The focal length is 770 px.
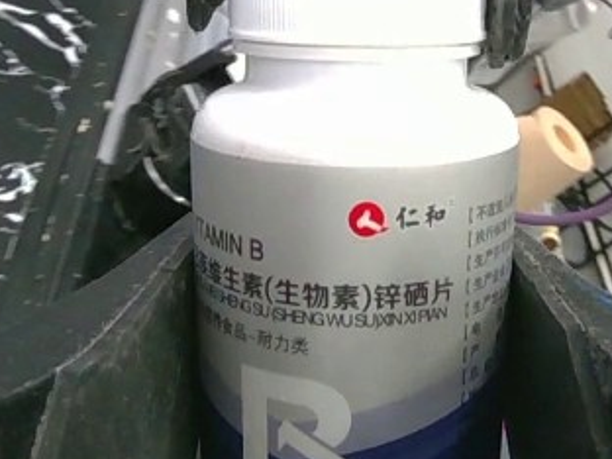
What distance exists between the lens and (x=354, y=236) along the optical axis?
0.100 metres

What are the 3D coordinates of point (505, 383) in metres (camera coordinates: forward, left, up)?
(0.129, -0.033, -0.025)

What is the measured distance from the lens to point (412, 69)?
99 millimetres

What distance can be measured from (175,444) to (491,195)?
2.38 inches

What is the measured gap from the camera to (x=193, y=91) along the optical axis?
491 millimetres

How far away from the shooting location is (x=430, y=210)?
100 millimetres

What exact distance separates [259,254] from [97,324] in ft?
0.073

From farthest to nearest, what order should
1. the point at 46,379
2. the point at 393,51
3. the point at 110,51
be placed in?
1. the point at 110,51
2. the point at 393,51
3. the point at 46,379

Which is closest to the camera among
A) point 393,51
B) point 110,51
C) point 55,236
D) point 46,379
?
point 46,379

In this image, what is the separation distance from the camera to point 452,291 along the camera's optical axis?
10.6 cm

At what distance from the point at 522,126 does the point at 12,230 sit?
0.578 m

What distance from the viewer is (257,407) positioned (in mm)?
112

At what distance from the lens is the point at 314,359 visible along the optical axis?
0.348ft

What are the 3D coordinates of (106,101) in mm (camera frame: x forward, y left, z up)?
(625, 160, 105)

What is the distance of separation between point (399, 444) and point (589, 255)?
2.941 m

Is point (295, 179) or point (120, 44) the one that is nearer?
point (295, 179)

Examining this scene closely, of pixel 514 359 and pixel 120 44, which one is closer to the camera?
pixel 514 359

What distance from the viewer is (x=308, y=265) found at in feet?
0.335

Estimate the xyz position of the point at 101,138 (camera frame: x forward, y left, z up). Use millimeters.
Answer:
(602, 157, 72)

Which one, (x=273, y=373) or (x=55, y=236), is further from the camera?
(x=55, y=236)

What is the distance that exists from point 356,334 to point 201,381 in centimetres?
3.3

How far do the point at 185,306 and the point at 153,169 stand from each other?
40.9 cm

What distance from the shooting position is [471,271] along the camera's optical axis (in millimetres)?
107
